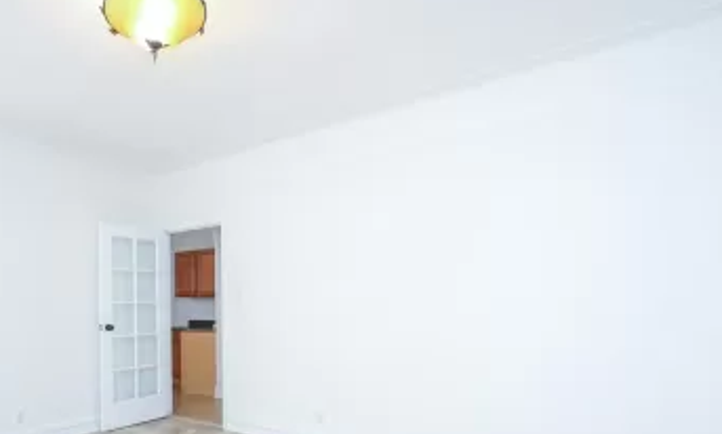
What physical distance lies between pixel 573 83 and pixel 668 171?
2.43ft

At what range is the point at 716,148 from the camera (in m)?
3.37

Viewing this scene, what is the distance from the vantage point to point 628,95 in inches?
141

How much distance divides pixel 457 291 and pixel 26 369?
357cm

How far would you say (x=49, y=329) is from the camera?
363cm

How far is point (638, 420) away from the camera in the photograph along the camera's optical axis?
3.26 meters

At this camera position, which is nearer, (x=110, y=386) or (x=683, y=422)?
(x=683, y=422)

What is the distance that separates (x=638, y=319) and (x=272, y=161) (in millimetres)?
2867

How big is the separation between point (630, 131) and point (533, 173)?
1.60 feet

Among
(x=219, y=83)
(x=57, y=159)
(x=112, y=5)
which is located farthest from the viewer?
(x=57, y=159)

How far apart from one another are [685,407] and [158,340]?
422 centimetres

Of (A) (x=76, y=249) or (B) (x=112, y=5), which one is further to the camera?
(A) (x=76, y=249)

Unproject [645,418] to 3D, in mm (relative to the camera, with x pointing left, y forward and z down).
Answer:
(-1467, 3254, 1196)

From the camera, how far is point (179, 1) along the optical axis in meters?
2.05

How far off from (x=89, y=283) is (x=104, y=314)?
35cm

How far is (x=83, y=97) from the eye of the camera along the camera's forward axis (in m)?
3.15

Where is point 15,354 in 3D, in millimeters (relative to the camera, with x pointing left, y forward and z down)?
(2960, 3286, 1149)

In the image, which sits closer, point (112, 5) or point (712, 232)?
point (112, 5)

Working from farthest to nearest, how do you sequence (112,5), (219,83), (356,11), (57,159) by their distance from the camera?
(57,159) > (219,83) > (356,11) > (112,5)

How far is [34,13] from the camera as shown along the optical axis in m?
2.21

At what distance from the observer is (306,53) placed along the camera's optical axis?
3.10 metres

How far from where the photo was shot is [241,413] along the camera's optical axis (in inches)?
170

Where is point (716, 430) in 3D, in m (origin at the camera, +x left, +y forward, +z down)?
(-1.72, 3.14, 1.19)
